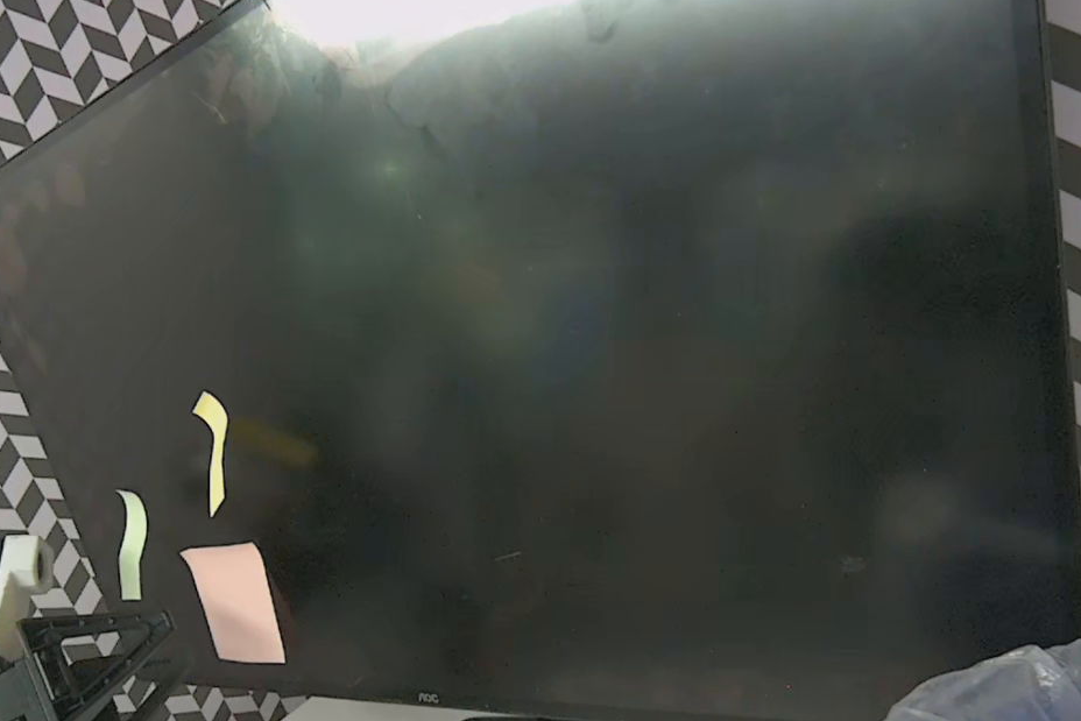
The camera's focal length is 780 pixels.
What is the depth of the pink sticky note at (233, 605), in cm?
49.8
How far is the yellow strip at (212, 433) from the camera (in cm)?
44.5
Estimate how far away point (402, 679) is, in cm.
43.7
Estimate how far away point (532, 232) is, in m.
0.31
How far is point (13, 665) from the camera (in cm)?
41.6
